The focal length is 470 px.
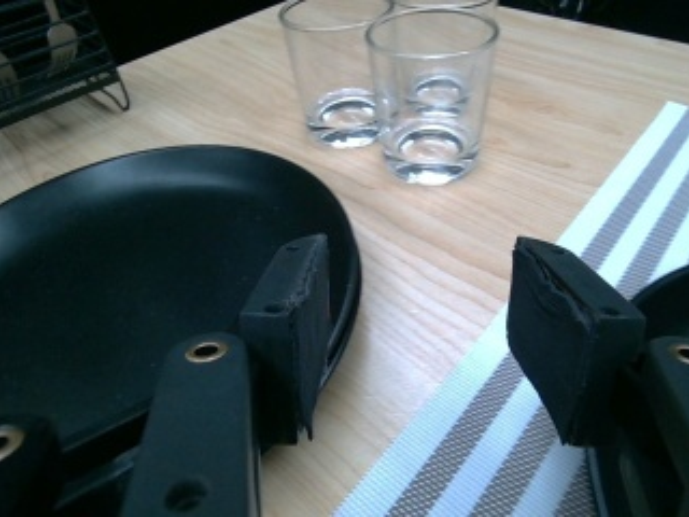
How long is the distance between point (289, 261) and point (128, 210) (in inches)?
8.49

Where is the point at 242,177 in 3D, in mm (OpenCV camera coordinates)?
(-58, -46, 274)

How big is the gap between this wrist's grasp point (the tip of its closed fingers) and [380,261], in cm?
14.1

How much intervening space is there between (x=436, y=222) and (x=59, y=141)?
31.2 cm

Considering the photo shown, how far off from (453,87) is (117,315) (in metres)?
0.20

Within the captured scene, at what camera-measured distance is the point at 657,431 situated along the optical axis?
60 millimetres

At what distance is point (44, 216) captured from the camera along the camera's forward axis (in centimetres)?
26.8

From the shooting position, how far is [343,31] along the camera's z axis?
0.27m

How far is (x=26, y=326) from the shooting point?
224mm

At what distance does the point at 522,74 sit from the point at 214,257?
0.992 feet

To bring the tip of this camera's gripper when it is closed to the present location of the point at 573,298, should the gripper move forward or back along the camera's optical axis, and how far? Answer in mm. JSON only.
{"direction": "back", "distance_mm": 36}

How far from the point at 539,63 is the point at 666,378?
15.98 inches

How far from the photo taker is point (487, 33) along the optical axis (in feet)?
0.85

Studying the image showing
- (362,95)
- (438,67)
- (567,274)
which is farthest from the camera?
(362,95)

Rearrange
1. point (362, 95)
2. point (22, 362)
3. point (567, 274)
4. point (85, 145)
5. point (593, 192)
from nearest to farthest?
point (567, 274)
point (22, 362)
point (593, 192)
point (362, 95)
point (85, 145)

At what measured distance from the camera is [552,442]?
6.81 inches

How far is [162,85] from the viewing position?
442 mm

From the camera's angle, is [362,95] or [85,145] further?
[85,145]

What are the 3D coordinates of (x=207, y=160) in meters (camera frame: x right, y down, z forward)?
(-0.079, -0.058, 0.281)

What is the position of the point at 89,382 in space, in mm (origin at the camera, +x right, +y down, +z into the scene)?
(-104, 51, 199)

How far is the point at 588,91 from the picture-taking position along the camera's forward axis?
354 millimetres

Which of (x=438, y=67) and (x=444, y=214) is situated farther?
(x=444, y=214)

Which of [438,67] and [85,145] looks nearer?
[438,67]

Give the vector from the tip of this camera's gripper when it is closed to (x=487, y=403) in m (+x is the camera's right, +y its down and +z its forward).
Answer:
(0.041, 0.053, 0.076)

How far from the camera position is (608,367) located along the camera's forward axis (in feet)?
0.23

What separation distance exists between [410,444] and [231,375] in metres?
0.14

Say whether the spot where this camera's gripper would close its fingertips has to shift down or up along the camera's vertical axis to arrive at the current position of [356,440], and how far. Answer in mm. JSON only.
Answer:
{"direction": "down", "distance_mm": 66}
